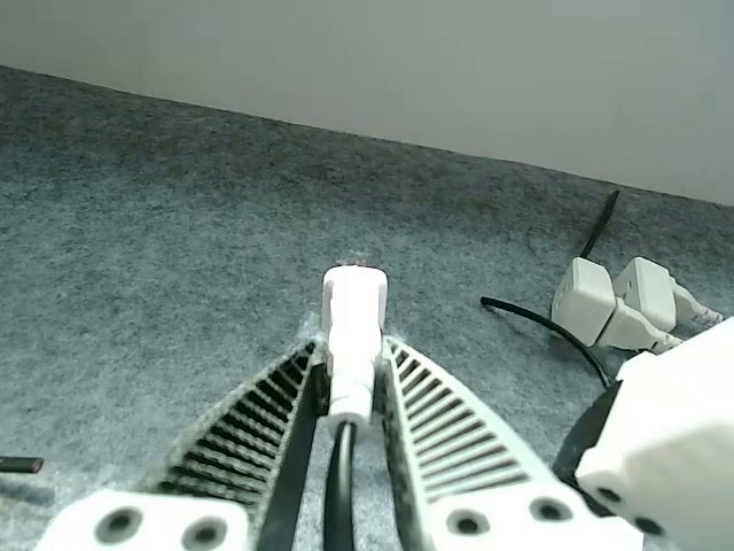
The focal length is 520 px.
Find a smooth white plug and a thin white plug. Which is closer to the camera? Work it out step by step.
Smooth white plug: pixel (356, 289), depth ≈ 13.2 cm
Thin white plug: pixel (689, 309), depth ≈ 28.5 cm
Compare the depths: 13.2 < 28.5
Closer to the camera: smooth white plug
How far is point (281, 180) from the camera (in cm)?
31.8
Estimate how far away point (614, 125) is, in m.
0.380
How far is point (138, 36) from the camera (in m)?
0.329
